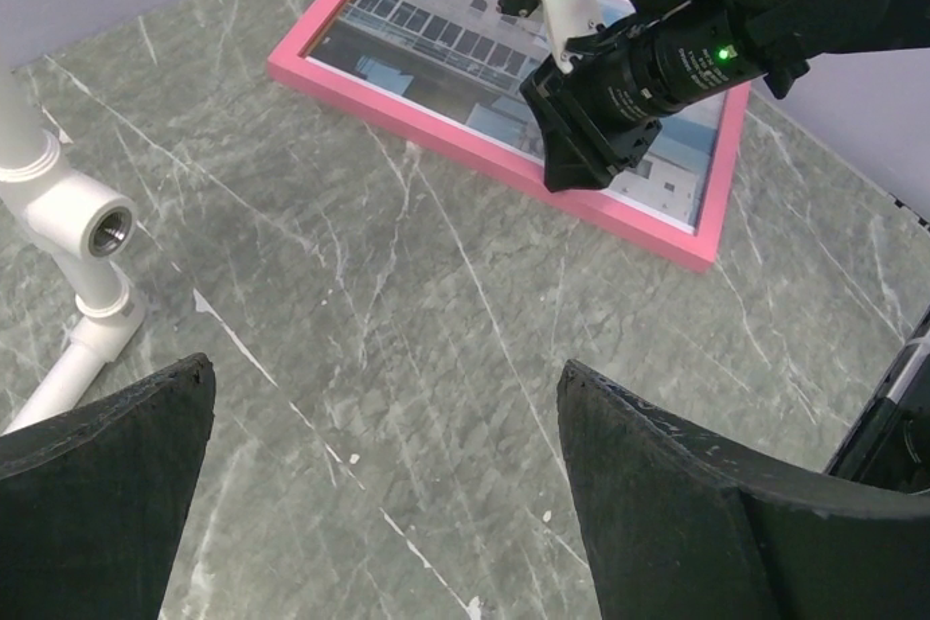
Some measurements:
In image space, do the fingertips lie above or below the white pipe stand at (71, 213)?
Below.
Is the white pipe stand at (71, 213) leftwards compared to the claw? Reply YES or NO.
YES
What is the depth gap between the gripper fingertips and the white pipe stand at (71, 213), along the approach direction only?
Approx. 12cm.
